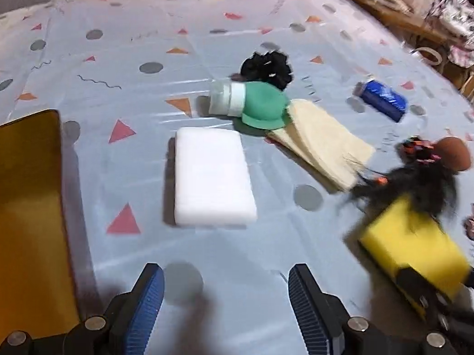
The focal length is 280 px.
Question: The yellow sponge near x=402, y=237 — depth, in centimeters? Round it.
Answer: 20 centimeters.

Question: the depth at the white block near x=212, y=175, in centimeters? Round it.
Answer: 21 centimeters.

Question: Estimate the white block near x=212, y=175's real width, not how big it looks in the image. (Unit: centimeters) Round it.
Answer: 6 centimeters.

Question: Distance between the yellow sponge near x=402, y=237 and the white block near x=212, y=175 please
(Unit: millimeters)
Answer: 167 millimeters.

